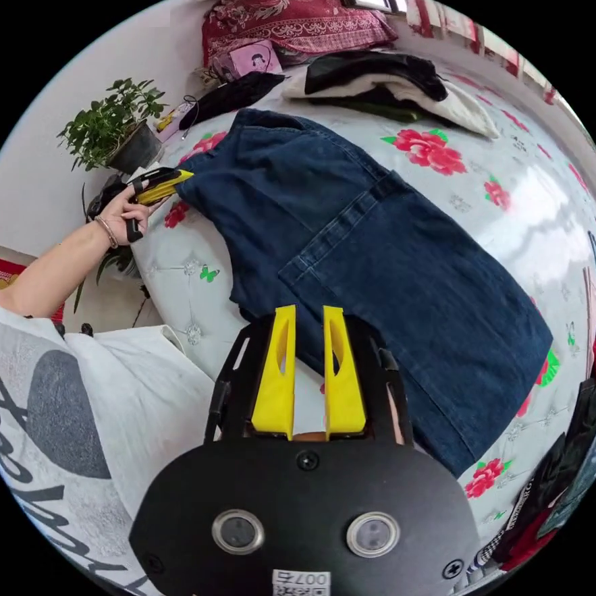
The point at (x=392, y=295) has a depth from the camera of 20.7 cm.
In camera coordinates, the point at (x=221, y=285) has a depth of 27.3 cm.
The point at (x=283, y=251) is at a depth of 24.8 cm.
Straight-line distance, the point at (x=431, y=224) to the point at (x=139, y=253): 58.7 cm.
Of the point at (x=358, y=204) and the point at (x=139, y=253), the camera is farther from the point at (x=139, y=253).
